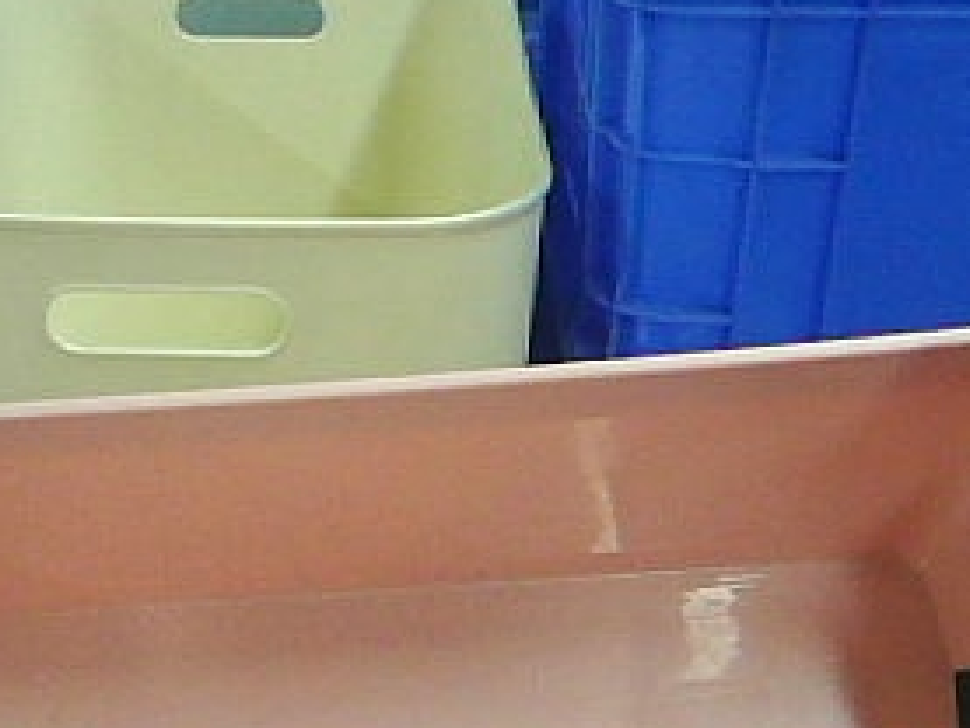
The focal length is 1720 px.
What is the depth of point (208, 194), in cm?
91.0
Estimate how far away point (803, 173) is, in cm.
54.9
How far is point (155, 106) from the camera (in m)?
0.892
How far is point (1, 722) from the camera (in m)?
0.461
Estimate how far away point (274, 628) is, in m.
0.476
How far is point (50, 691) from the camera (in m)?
0.466
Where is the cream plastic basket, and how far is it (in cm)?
(33, 169), 87.9 cm
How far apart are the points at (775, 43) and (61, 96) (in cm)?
44.6
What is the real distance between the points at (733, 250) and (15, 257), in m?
0.232
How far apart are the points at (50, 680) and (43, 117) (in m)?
0.471
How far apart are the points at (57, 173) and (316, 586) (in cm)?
47.4
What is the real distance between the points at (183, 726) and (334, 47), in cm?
49.3
